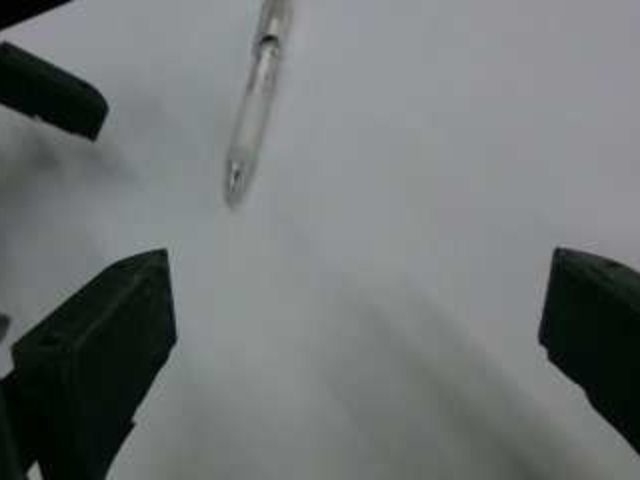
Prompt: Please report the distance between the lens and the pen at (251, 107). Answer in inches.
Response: around 7.6in

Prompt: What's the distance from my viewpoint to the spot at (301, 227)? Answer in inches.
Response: around 6.5in

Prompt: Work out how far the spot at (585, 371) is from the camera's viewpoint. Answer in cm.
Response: around 8.4cm

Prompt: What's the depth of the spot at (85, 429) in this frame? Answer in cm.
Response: around 6.0cm

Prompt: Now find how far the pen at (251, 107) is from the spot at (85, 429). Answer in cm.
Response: around 15.7cm

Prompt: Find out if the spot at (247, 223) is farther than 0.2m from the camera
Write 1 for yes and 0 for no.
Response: 0

